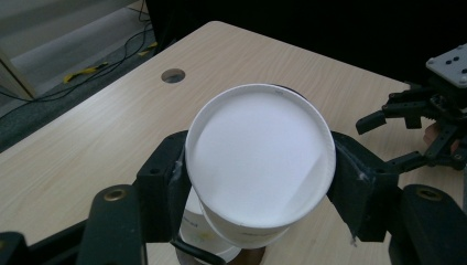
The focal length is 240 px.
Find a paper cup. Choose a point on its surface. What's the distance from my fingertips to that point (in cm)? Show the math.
Where the fingertips would meet: pixel (254, 148), depth ≈ 11.4 cm
Paper cup: pixel (260, 155), depth ≈ 8.7 cm
Forward = object depth − fingertip depth = 8.7 − 11.4 = -2.7 cm
Right of the fingertips ≈ 0.0 cm
Down from the fingertips ≈ 0.1 cm
Distance = √(forward² + right² + down²) = √((-2.7)² + 0.0² + 0.1²) = 2.7 cm
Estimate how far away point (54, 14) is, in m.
1.280
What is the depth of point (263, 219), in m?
0.078
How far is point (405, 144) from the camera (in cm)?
39.2
